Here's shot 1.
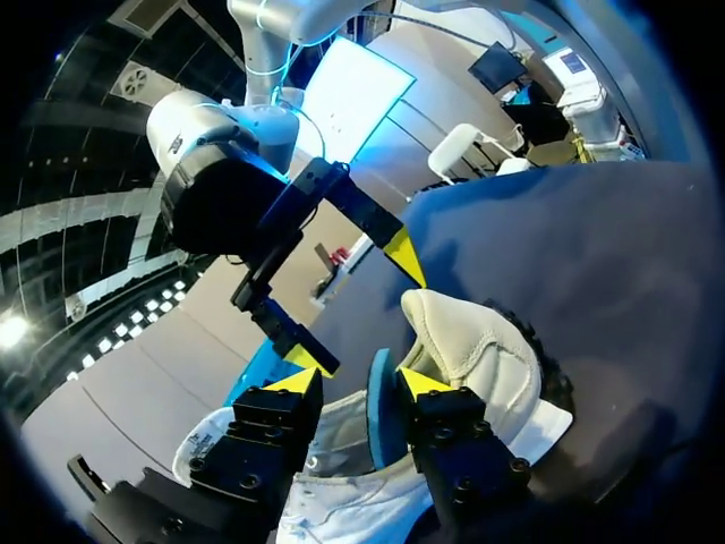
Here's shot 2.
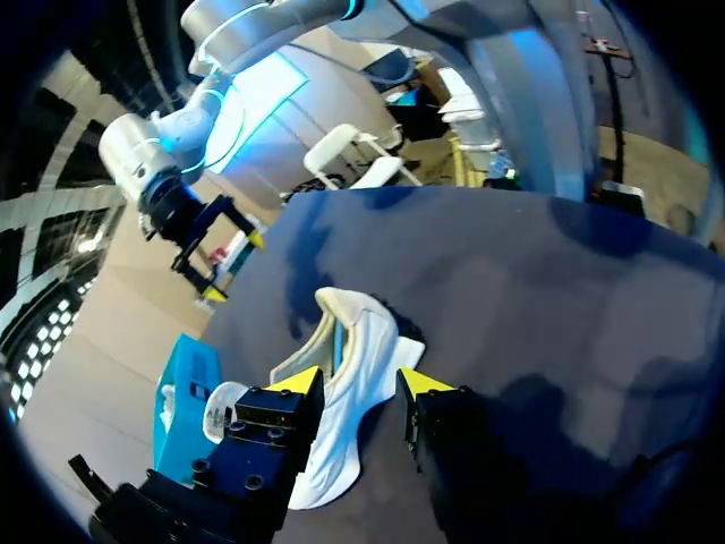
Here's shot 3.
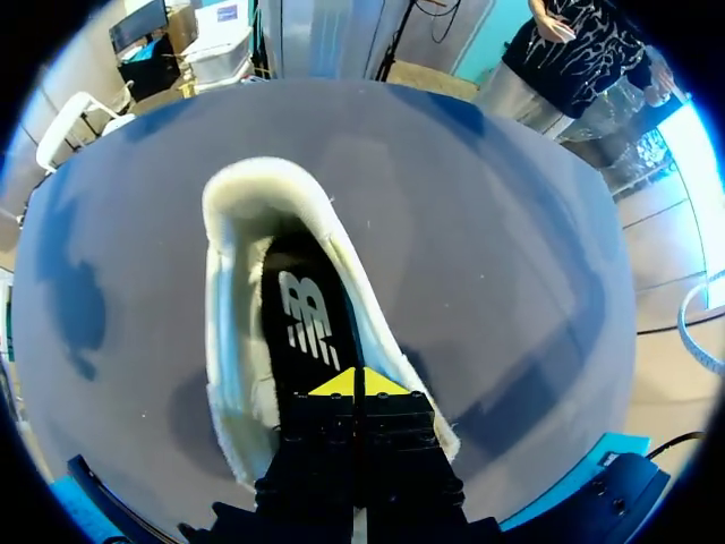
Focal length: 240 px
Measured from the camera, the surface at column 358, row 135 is 9 inches away.
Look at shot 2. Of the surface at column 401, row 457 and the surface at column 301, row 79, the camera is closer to the surface at column 401, row 457.
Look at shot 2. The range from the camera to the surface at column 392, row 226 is 17 inches.
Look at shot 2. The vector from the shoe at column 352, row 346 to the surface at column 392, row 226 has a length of 11 inches.
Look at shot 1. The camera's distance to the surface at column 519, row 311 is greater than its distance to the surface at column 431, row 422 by 4 inches.
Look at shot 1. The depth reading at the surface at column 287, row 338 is 6 inches.
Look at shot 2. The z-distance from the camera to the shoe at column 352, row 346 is 8 inches.
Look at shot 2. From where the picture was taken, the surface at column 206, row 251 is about 73 inches away.
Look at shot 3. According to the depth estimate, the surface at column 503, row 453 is 7 inches from the camera.
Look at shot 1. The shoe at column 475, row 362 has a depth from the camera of 3 inches.
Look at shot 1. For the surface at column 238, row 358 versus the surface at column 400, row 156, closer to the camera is the surface at column 400, row 156.
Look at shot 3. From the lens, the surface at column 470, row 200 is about 9 inches away.
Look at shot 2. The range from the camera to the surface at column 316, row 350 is 10 inches.
